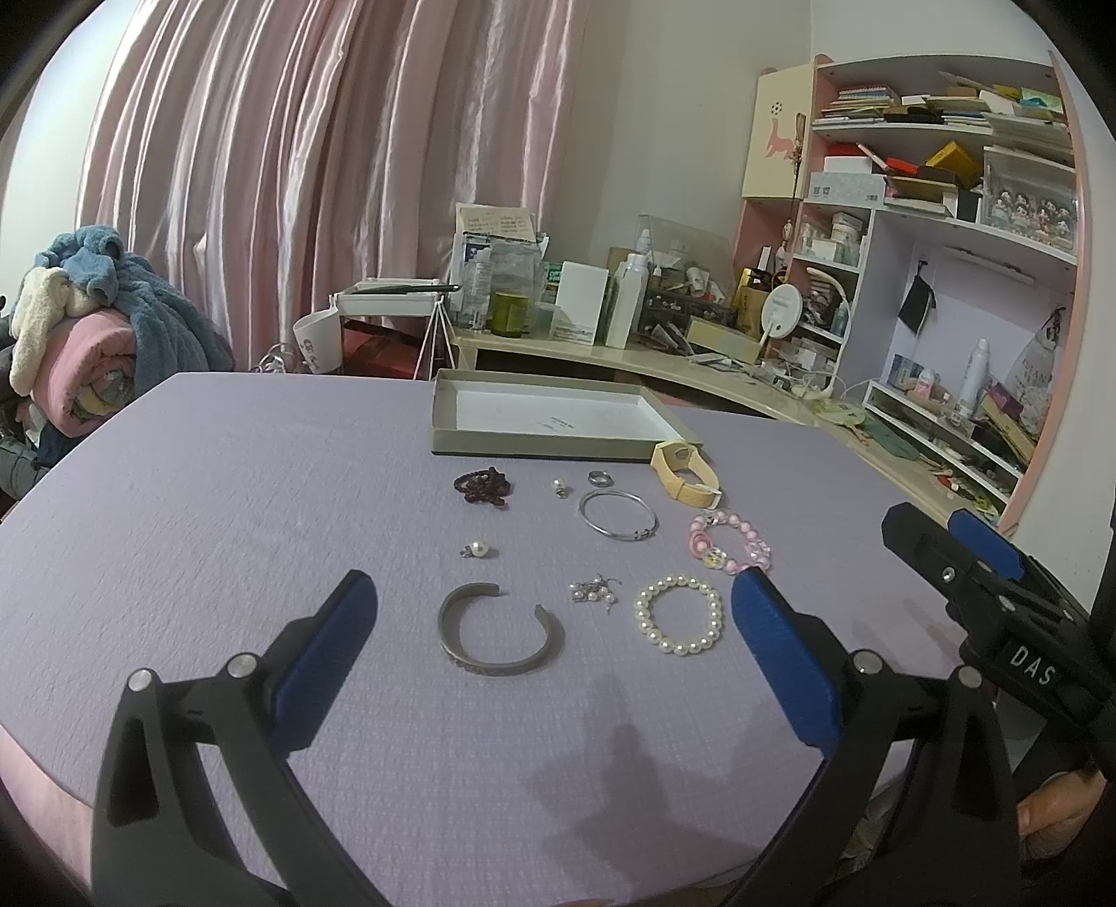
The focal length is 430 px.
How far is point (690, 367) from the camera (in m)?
1.016
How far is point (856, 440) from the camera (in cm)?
75.9
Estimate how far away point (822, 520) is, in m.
0.414
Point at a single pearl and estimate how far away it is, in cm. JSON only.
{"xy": [476, 548], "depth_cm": 28.7}
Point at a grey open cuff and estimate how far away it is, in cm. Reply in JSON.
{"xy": [499, 630], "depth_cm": 23.5}
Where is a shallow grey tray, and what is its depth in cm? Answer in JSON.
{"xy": [446, 416], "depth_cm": 47.9}
